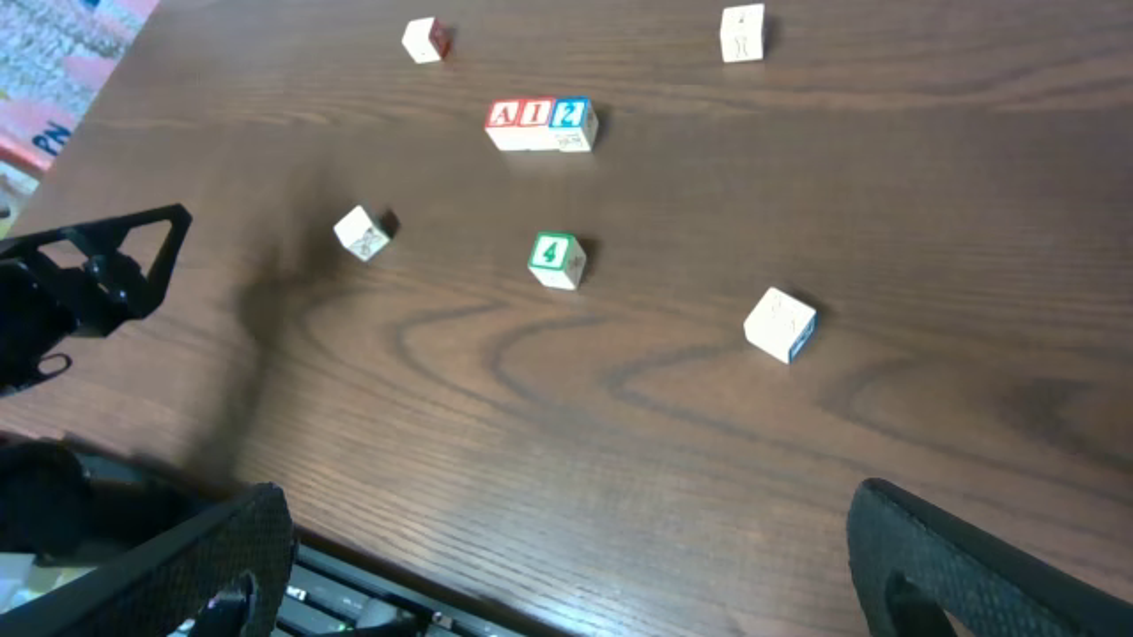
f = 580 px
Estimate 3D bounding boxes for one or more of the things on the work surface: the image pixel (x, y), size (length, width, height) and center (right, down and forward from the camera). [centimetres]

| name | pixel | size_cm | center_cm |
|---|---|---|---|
| white number cube | [779, 324] | [3.3, 3.3, 3.1] | [13.1, 0.7, 35.2] |
| white number cube | [558, 260] | [3.3, 3.3, 3.0] | [-0.5, -4.0, 42.5] |
| white number cube | [574, 121] | [3.1, 3.0, 3.2] | [0.8, -15.6, 47.0] |

